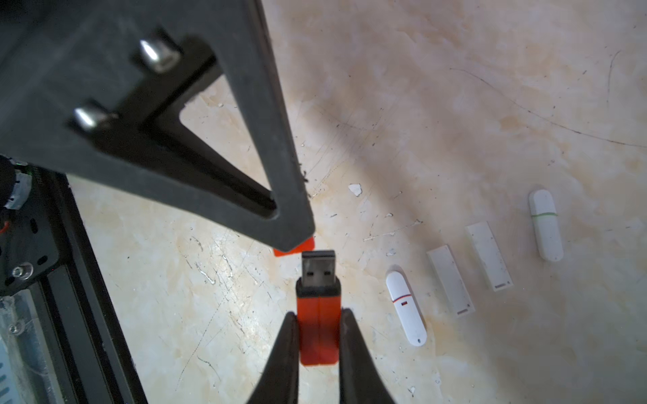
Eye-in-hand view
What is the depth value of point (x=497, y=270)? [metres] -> 0.201 m
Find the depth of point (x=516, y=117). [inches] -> 9.0 in
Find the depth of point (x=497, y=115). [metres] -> 0.229 m
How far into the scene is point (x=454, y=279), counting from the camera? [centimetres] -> 20.2 cm
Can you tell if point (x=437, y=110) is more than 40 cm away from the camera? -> No
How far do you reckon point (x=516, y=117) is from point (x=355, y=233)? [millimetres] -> 196 mm
